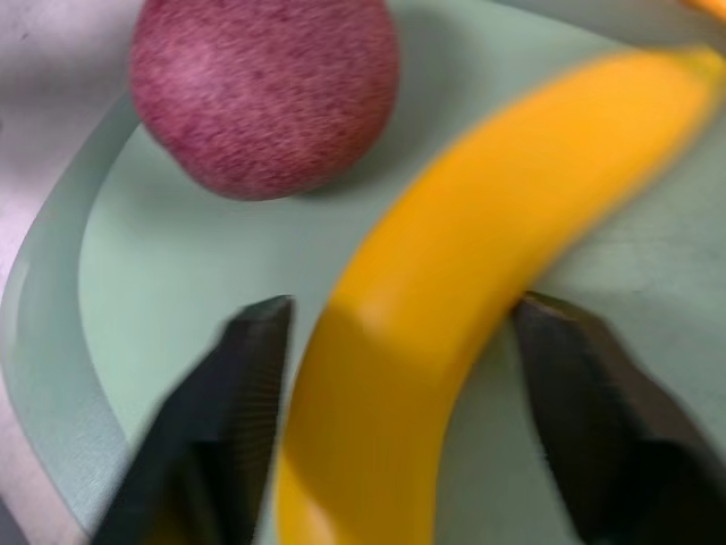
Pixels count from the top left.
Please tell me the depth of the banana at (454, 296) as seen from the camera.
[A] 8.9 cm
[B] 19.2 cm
A
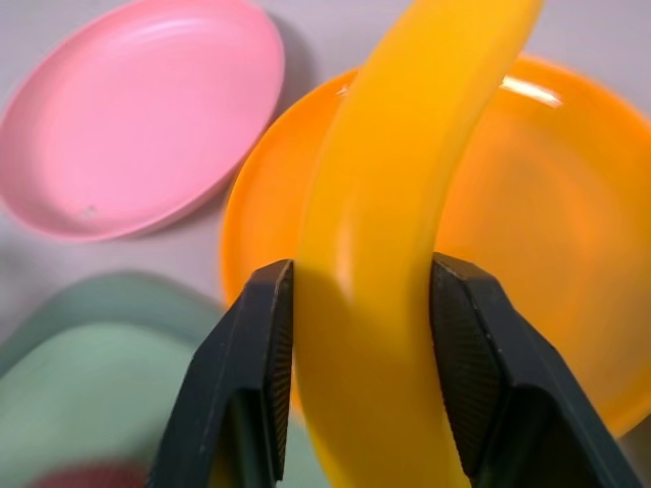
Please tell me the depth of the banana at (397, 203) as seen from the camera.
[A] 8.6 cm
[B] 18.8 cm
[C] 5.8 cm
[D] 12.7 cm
A
